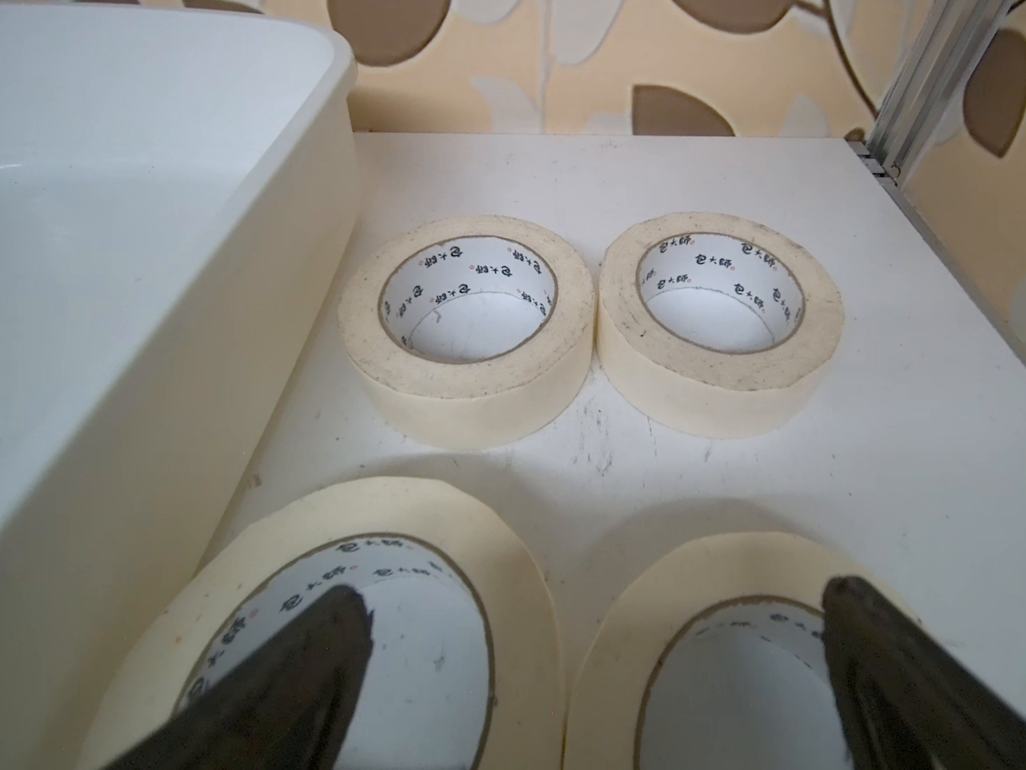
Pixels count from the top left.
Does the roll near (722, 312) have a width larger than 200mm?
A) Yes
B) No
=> B)
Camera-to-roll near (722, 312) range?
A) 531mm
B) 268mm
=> B)
